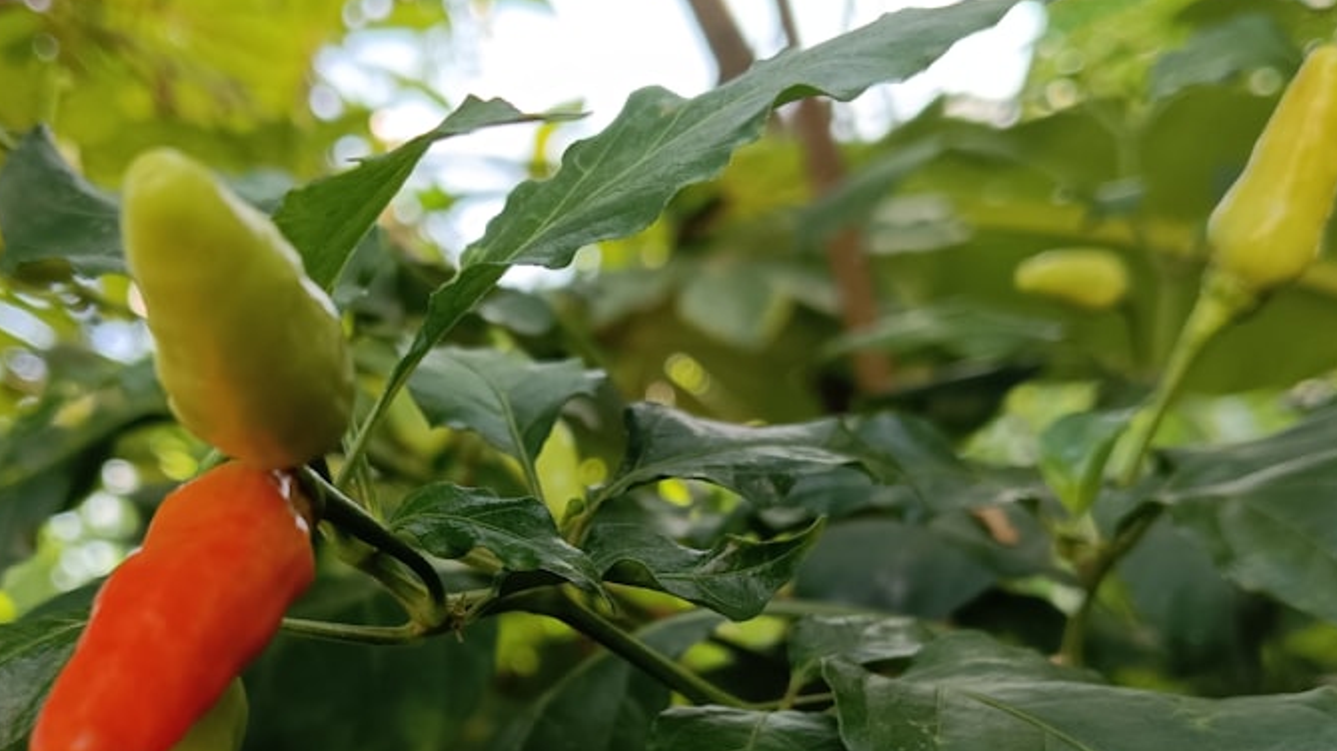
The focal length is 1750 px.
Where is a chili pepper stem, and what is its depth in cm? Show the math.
Position in the image: (1176, 372)
Edges: (1112, 482), (1228, 280)
Size in pixels = √((1228 − 1112)² + (482 − 280)²) = 233 px
Actual size ≈ 3.1 cm
Distance from the camera = focal length × actual size ÷ size in pixels = 1750 × 3.1 ÷ 233 = 23.3 cm
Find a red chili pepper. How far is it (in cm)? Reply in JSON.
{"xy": [170, 630], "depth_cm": 13.9}
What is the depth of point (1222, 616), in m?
0.255
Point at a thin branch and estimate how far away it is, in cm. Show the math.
Position in the image: (622, 646)
Edges: (506, 598), (754, 708)
Size in pixels = √((754 − 506)² + (708 − 598)²) = 271 px
Actual size ≈ 2.8 cm
Distance from the camera = focal length × actual size ÷ size in pixels = 1750 × 2.8 ÷ 271 = 18.1 cm
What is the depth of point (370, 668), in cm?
23.5
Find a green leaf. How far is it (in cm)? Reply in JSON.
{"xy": [684, 152], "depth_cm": 16.8}
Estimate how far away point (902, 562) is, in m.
0.254
